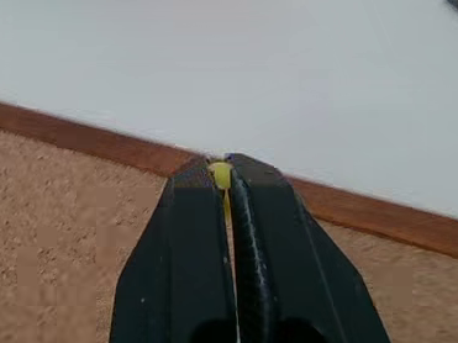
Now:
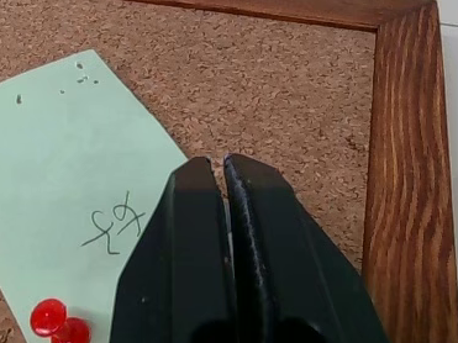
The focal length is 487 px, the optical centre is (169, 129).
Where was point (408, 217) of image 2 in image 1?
out of view
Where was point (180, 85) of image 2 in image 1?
hidden
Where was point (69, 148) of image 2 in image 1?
out of view
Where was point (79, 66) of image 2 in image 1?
hidden
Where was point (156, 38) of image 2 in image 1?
hidden
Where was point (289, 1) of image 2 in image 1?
[432, 231]
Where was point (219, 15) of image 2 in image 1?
[367, 236]
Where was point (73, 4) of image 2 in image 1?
hidden
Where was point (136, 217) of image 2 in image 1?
out of view
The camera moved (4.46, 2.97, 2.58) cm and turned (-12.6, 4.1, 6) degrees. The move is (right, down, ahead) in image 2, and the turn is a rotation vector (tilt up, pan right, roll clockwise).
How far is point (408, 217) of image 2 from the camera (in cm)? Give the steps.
Match in image 1: out of view, so can't triangulate
Estimated depth ~ 10.6 cm
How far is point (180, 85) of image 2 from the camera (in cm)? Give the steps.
Match in image 1: hidden, so can't triangulate
Estimated depth ~ 13.9 cm
